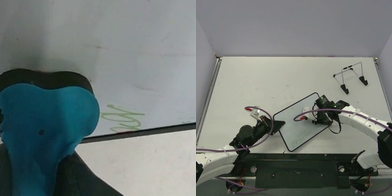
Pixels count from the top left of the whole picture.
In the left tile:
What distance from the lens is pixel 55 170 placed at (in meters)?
0.12

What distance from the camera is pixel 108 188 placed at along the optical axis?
0.10 meters

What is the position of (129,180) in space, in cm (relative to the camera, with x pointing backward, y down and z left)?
(-27.4, 6.6, -2.4)

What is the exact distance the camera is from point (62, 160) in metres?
0.12

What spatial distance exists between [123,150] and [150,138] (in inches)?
0.85

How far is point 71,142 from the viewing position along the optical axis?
0.12 meters

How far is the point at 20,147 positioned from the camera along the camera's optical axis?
116 millimetres

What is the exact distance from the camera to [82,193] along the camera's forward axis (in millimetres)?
91

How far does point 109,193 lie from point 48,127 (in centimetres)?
3.4

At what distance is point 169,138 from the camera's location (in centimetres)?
26.2

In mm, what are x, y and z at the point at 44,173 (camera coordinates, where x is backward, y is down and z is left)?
(-123, 28, 20)

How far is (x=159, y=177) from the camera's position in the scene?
11.24 inches

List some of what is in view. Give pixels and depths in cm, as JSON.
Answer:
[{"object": "blue eraser", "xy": [42, 119], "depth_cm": 11.3}]
